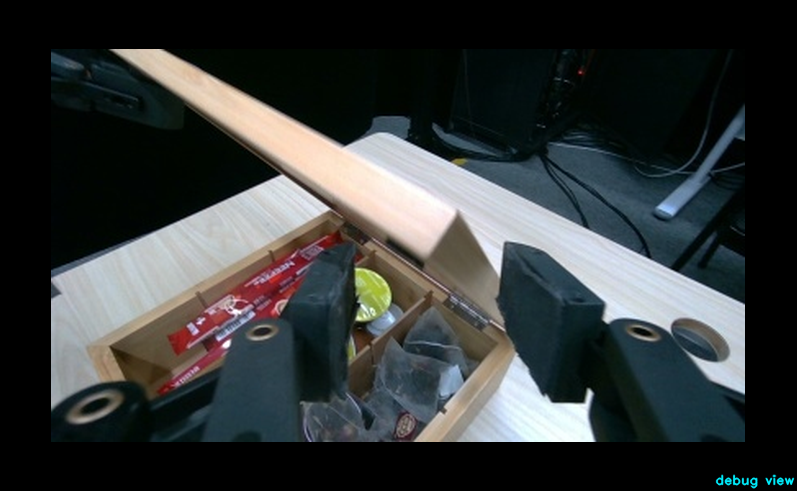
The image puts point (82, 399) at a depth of 2 inches.
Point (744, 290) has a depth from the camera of 48 inches.
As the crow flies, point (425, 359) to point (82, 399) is 9 inches.
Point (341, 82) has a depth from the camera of 50 inches.
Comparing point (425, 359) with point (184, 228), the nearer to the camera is point (425, 359).
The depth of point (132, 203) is 30 inches.
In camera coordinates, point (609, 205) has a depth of 62 inches.
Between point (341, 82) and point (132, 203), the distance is 32 inches.
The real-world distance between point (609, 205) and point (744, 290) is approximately 21 inches.
